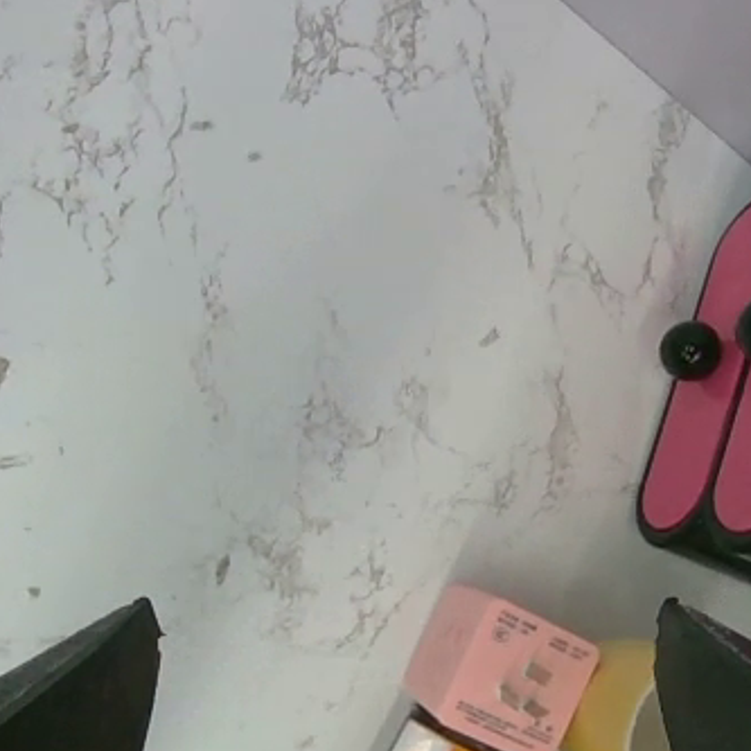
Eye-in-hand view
Do you know how wide the pink cube is (m)?
0.077 m
Distance of the pink cube at (501, 675) relative to the yellow mug at (616, 747) (m)?
0.056 m
